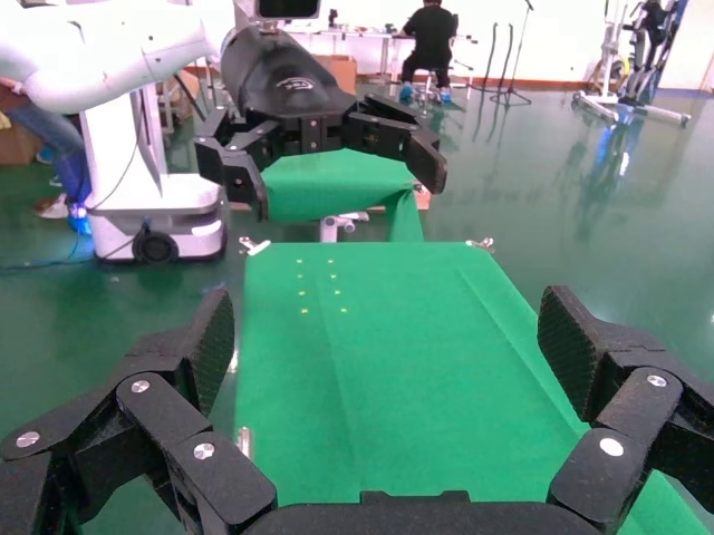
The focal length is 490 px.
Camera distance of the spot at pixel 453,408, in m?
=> 0.74 meters.
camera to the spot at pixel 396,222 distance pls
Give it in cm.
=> 155 centimeters.
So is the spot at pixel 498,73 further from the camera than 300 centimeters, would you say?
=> Yes.
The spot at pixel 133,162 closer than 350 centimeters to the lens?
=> Yes.
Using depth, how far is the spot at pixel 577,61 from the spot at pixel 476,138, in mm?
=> 2358 millimeters.
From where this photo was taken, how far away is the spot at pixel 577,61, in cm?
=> 515 centimeters.
